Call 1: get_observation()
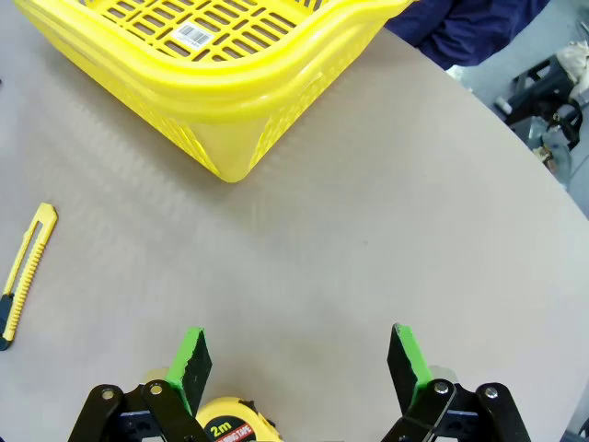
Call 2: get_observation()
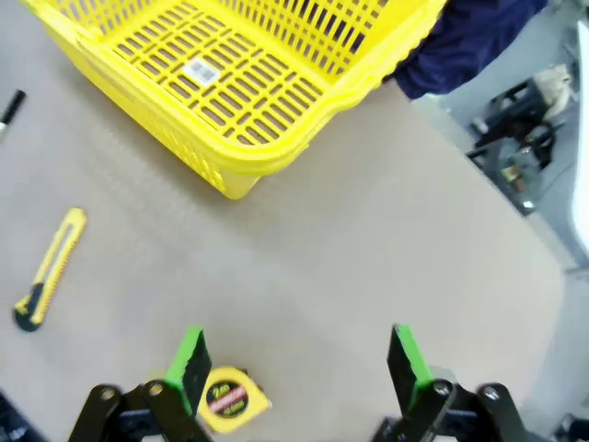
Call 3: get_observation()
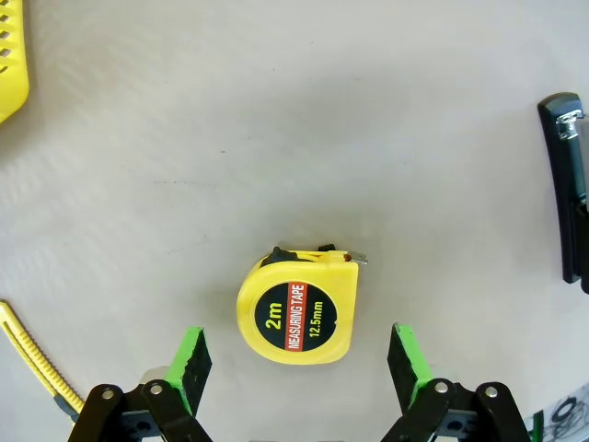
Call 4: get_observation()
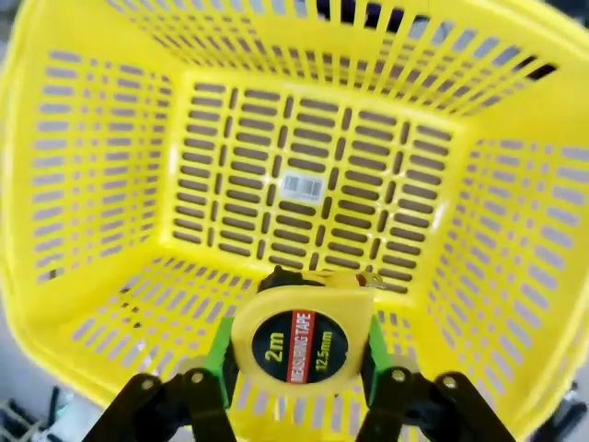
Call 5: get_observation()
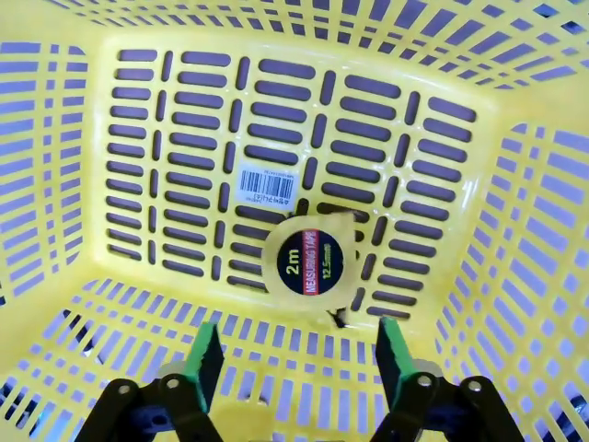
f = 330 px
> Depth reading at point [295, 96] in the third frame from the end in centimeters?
Roughly 14.6 cm.
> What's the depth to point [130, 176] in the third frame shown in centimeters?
Roughly 15.8 cm.
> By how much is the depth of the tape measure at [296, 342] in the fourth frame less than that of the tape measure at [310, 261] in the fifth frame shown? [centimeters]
8.9 cm.
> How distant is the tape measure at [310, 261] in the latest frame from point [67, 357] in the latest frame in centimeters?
Roughly 17.3 cm.
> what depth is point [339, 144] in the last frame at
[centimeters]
Roughly 20.3 cm.
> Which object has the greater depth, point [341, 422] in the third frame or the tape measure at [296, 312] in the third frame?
Point [341, 422] in the third frame.
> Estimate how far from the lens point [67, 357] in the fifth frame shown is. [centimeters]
Roughly 16.9 cm.
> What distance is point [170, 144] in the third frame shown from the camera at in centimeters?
Roughly 15.3 cm.
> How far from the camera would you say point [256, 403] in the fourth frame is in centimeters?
Roughly 18.9 cm.
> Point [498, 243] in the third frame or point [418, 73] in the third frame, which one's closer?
Point [418, 73] in the third frame.
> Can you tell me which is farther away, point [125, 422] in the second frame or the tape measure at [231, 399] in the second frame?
The tape measure at [231, 399] in the second frame.
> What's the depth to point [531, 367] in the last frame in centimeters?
Roughly 12.3 cm.
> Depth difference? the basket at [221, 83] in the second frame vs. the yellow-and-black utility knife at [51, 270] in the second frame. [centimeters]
Roughly 7.9 cm.
